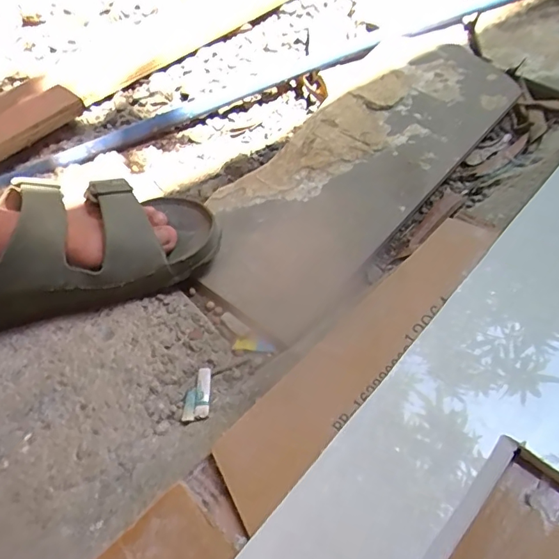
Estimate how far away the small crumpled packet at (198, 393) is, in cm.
38.2
